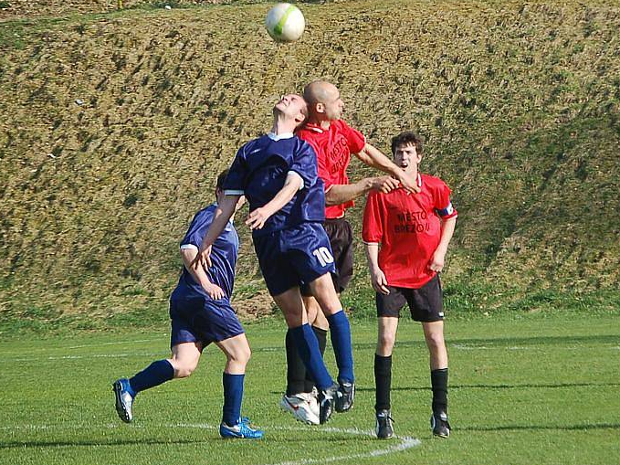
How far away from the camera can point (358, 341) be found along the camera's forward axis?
126ft

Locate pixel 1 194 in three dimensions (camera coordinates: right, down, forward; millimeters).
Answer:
(-8987, -1117, 67557)

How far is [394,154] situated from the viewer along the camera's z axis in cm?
1758

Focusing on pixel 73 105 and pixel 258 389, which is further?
pixel 73 105

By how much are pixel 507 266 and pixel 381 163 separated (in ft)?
128

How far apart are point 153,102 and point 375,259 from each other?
2245 inches

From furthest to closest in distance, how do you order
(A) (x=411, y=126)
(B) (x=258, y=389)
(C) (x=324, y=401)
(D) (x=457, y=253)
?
(A) (x=411, y=126) → (D) (x=457, y=253) → (B) (x=258, y=389) → (C) (x=324, y=401)

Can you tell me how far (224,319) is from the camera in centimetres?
1731

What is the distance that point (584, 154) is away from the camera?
6291 cm

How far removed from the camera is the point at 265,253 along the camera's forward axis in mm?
15890

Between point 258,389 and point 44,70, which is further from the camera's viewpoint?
point 44,70

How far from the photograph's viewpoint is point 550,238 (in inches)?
2274

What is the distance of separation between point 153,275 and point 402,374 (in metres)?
33.8

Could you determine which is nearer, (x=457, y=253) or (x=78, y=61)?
(x=457, y=253)

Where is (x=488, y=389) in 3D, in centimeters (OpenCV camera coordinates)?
(175, 154, 2281)

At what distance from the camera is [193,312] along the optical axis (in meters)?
17.4

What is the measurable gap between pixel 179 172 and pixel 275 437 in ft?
169

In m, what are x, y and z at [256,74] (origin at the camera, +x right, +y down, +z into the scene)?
(-1.73, -5.06, 74.38)

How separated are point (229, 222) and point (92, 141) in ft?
178

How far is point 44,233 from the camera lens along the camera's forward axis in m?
64.6

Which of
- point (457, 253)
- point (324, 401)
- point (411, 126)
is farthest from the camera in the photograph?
point (411, 126)

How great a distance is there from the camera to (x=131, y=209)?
2603 inches

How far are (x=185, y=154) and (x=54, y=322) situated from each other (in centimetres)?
1579
